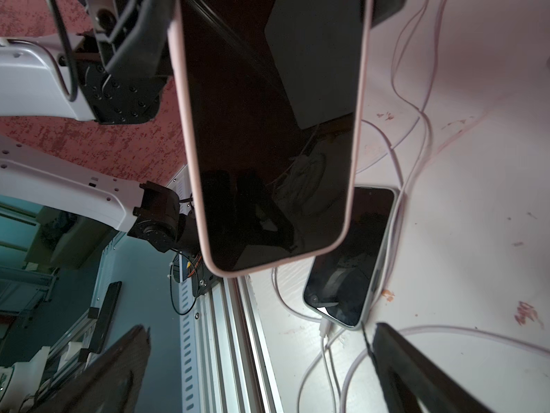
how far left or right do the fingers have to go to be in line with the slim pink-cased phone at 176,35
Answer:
26 mm to the left
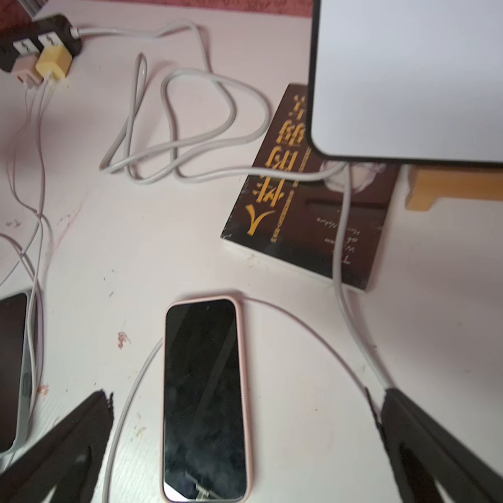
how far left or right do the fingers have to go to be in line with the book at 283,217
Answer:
42 mm to the right
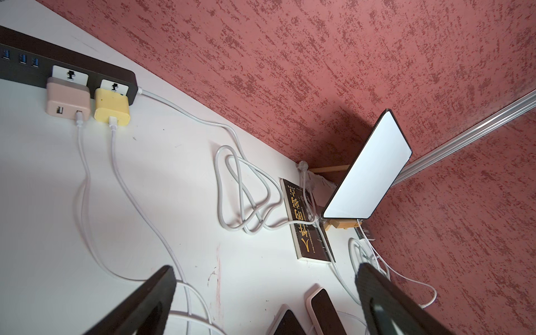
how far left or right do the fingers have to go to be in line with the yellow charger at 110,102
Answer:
237 mm to the left
